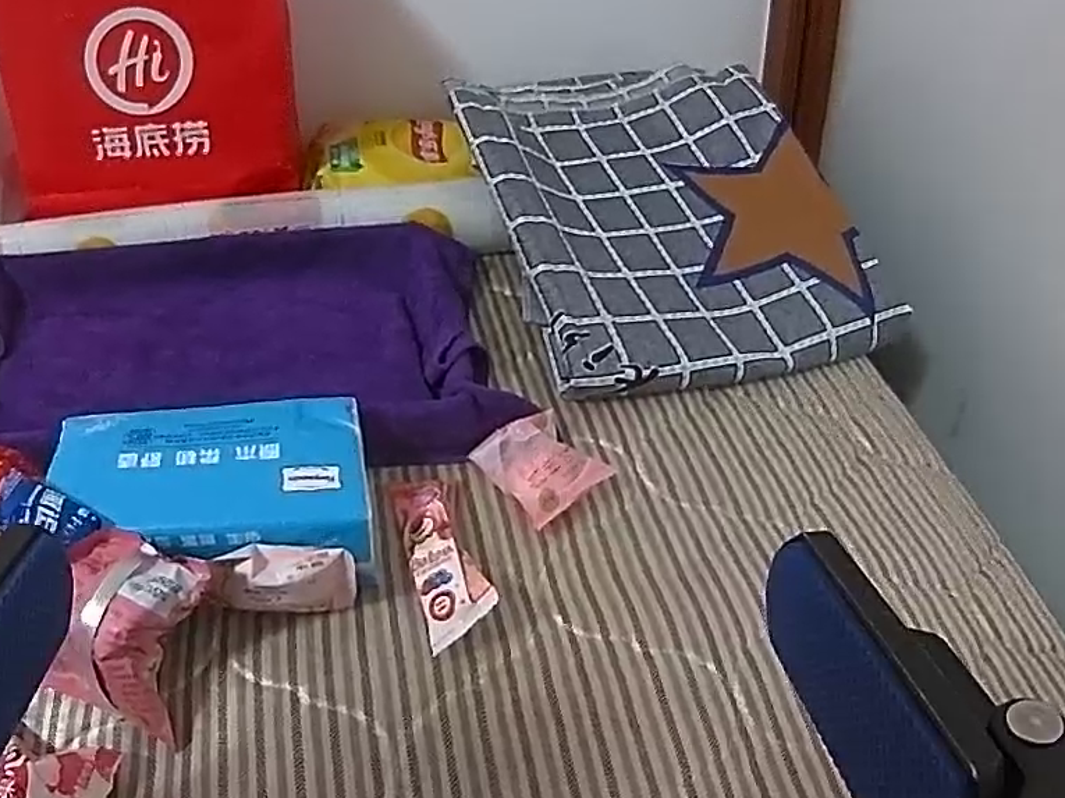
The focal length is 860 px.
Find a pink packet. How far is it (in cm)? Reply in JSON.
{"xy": [522, 454], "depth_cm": 44.4}
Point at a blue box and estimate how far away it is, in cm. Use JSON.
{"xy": [196, 479], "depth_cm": 37.8}
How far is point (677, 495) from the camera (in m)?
0.45
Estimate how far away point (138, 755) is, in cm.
31.6
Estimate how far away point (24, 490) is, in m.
0.35
